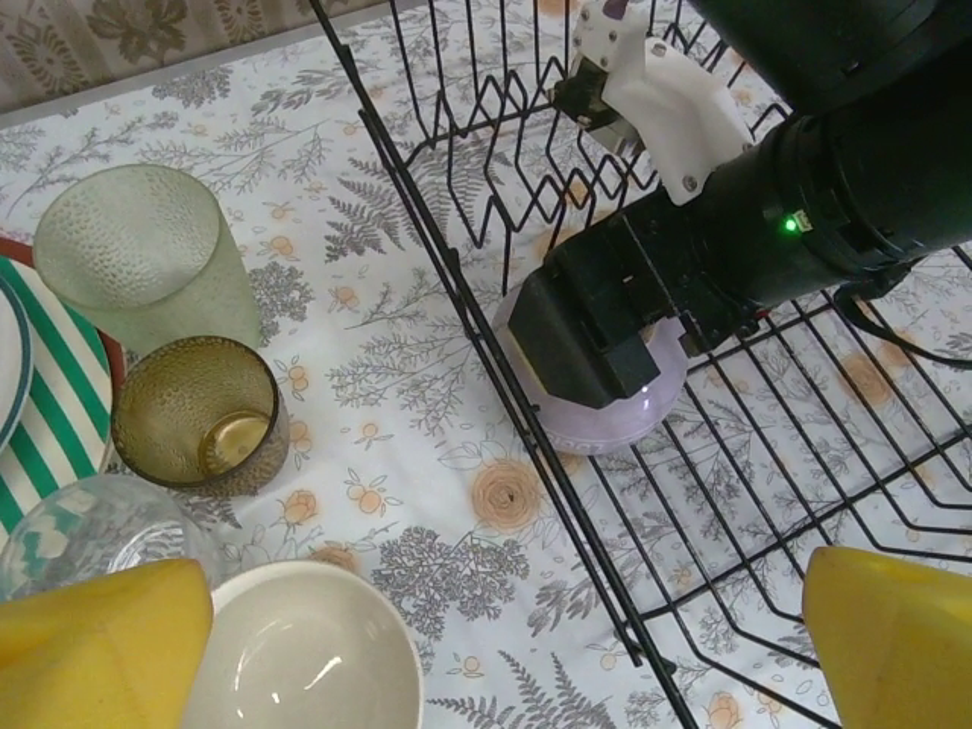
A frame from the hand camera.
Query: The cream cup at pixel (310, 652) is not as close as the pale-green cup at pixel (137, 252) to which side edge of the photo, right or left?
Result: left
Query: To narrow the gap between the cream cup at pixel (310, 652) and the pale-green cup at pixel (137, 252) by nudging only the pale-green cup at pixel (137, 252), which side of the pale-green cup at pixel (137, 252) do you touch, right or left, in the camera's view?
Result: left
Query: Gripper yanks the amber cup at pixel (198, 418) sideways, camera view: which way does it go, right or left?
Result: right
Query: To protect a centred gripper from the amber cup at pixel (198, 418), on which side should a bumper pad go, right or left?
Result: left
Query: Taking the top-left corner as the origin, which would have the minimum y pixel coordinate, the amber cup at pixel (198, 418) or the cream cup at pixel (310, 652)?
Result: the amber cup
